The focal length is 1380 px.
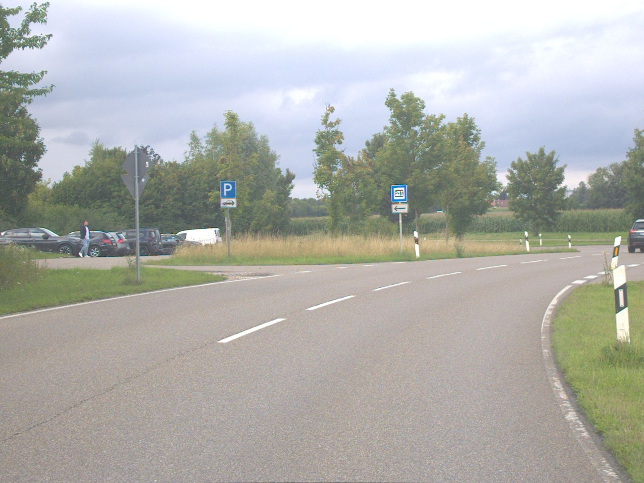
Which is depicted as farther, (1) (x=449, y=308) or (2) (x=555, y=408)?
(1) (x=449, y=308)

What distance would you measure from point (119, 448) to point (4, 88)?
19.4 metres

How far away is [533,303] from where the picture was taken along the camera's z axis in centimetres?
2486

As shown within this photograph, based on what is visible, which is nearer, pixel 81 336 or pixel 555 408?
pixel 555 408

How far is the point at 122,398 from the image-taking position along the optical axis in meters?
11.3

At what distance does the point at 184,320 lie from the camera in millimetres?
19326

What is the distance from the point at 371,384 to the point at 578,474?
4343mm

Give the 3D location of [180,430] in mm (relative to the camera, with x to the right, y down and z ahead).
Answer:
(-1007, 1340, 9848)

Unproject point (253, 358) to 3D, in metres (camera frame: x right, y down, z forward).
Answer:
(-0.73, 1.25, 14.77)

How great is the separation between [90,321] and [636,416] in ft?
34.2

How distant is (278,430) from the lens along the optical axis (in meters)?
9.85

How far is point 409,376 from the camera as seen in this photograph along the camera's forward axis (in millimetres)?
13285

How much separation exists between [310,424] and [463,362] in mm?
4816

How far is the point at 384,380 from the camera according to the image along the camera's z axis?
42.7 feet

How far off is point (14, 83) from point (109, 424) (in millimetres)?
16956

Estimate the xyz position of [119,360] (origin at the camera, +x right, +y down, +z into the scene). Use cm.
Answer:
(-211, 123, 1432)

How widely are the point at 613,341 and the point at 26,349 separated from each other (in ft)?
22.6

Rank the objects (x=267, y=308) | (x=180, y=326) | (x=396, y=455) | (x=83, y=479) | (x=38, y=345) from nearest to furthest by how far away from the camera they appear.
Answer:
(x=83, y=479) → (x=396, y=455) → (x=38, y=345) → (x=180, y=326) → (x=267, y=308)

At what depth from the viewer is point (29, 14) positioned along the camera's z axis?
25.0 m

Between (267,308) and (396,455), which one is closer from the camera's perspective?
(396,455)

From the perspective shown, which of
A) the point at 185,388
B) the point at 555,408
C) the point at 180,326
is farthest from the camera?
the point at 180,326

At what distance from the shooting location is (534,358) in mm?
15066

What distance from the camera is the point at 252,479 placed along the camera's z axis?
801 centimetres
